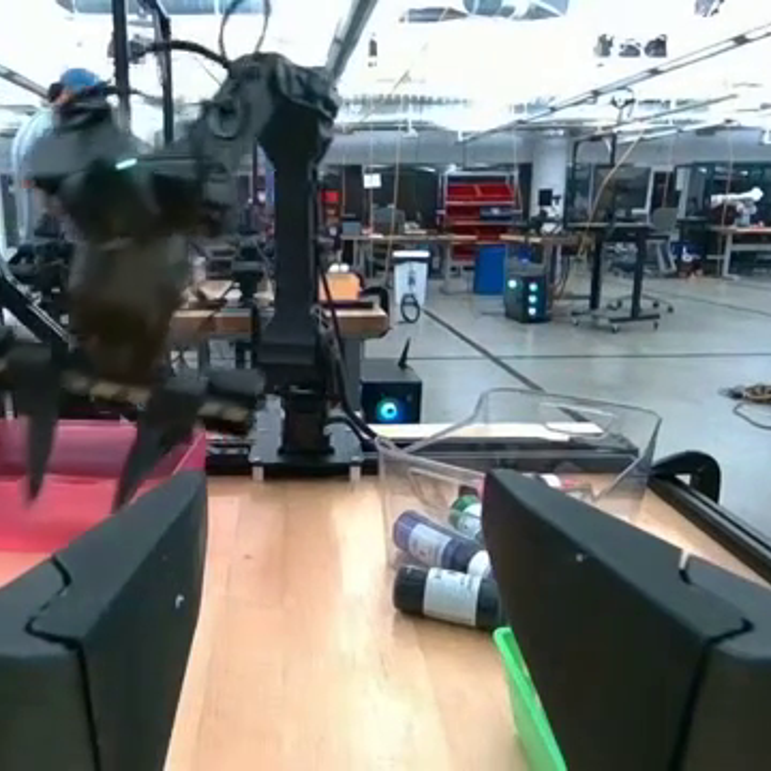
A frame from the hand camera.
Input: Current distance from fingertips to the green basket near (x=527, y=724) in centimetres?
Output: 32.3 centimeters
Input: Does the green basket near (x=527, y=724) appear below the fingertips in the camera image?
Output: yes
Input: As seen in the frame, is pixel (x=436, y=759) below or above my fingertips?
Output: below
